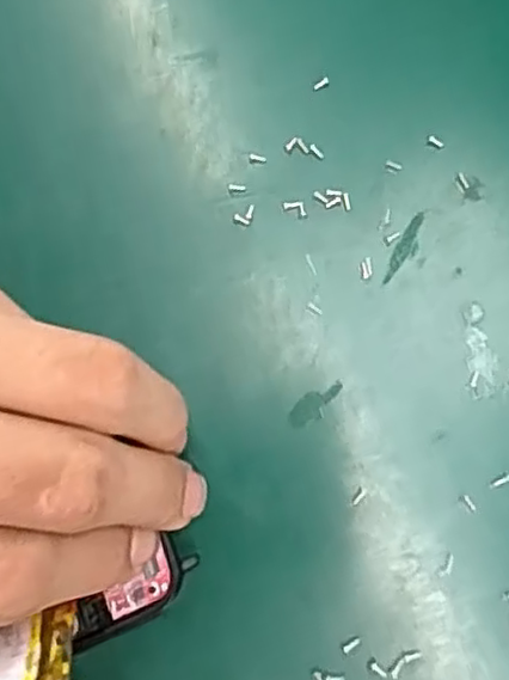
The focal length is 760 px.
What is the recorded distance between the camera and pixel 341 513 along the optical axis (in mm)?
188

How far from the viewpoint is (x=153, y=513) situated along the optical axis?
162mm

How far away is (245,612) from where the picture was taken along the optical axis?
187mm

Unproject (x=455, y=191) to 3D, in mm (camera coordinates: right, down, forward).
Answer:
(54, -39, 195)

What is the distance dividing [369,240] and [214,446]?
0.211ft

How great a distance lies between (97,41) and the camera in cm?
20.2

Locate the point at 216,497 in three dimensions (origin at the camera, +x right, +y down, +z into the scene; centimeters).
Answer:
(-0.8, 3.7, 18.9)

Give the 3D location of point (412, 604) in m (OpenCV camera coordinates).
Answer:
(0.037, 0.061, 0.185)

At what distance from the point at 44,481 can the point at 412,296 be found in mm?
102

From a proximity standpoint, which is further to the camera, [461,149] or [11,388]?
[461,149]

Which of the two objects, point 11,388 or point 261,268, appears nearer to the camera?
point 11,388

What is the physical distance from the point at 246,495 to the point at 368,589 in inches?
1.40

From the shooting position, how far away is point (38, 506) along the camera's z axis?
0.13 m

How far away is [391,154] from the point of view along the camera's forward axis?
195mm

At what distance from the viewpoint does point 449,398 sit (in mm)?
190

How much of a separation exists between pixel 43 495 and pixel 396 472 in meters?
0.09

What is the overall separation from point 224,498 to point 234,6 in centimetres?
13.3

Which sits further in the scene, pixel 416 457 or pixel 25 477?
pixel 416 457

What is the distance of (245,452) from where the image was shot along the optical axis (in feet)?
0.62

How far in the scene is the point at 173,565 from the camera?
0.595 ft

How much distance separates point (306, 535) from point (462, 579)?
3.8 cm
